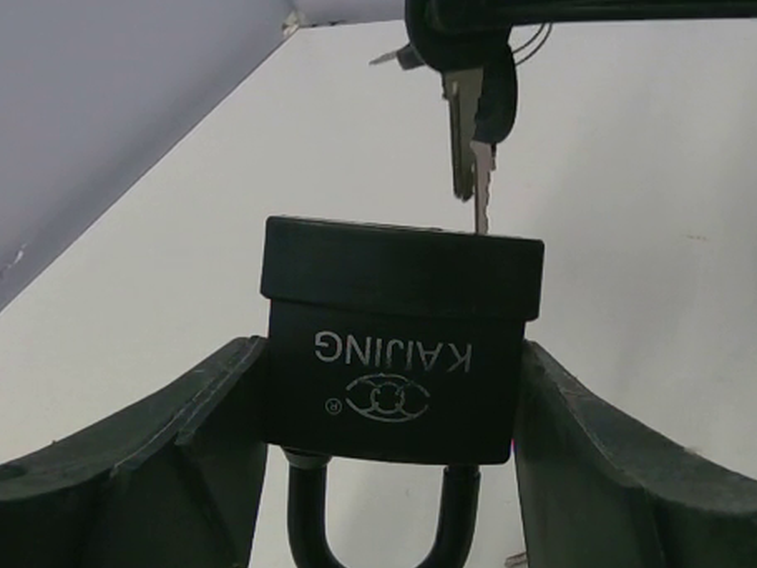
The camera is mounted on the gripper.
The real width of the black square KAIJING padlock is roughly 0.051m.
